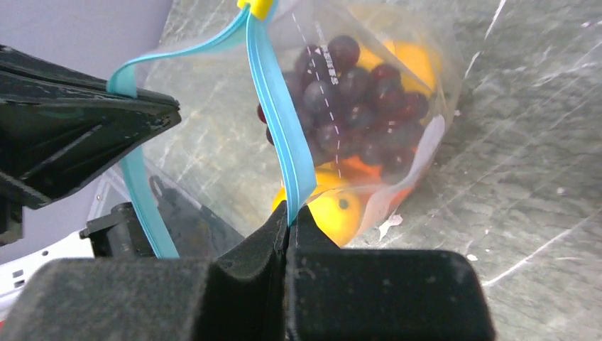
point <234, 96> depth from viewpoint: 45.6 centimeters
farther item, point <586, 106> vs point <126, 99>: point <586, 106>
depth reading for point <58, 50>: 46.7 centimeters
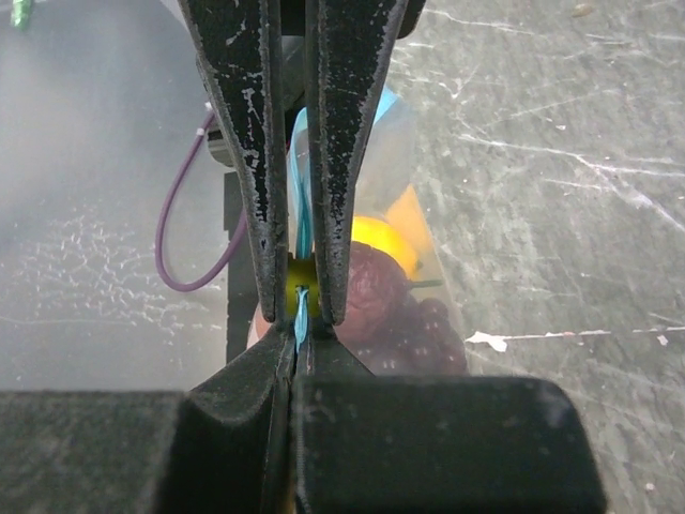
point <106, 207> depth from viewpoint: 51.5 centimeters
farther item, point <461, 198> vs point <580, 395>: point <461, 198>
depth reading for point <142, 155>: 52.4 centimeters
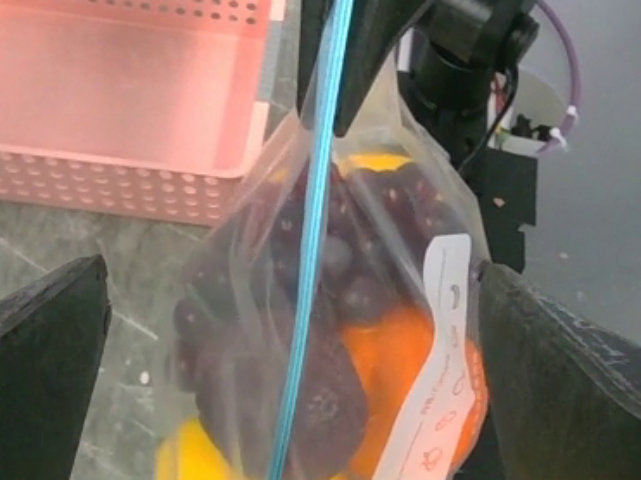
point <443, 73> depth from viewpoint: 57.1 centimeters
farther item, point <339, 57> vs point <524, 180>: point <524, 180>
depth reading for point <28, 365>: 11.1 centimeters
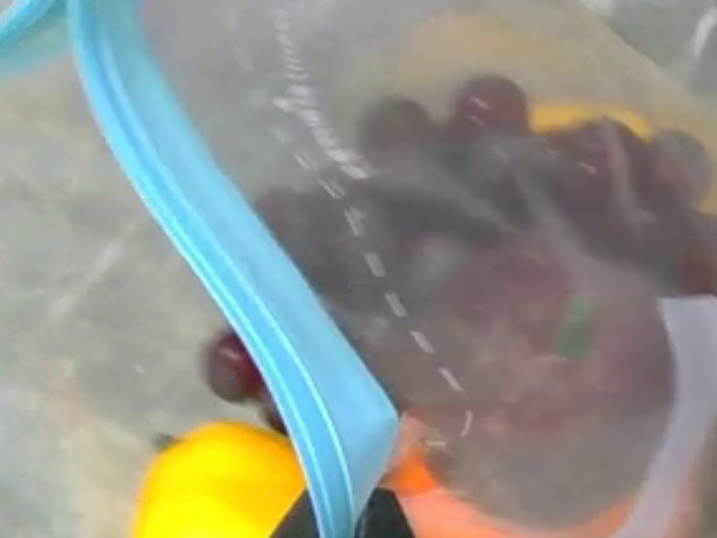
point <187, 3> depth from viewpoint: 44.6 centimeters
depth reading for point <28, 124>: 47.2 centimeters
